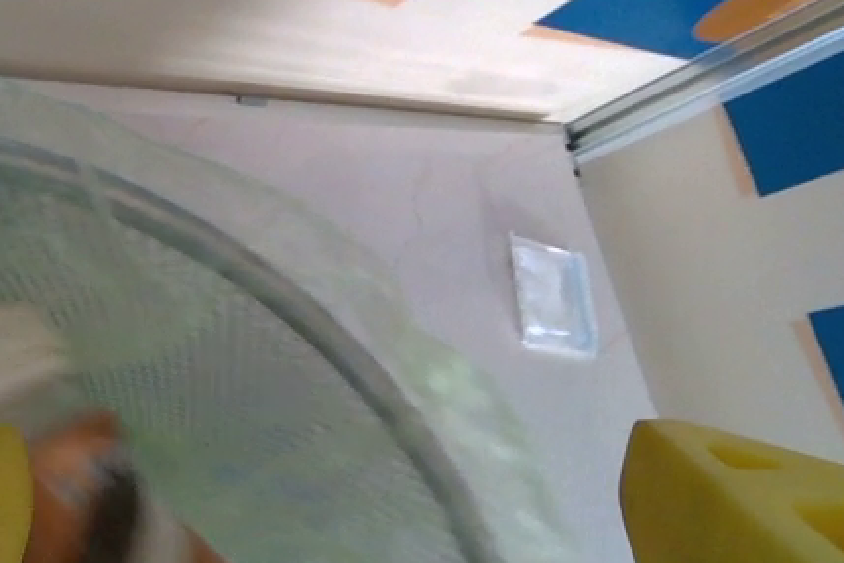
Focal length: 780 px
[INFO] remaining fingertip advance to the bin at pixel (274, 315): 0.058m
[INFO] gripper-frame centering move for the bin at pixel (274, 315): left by 0.009m, down by 0.020m
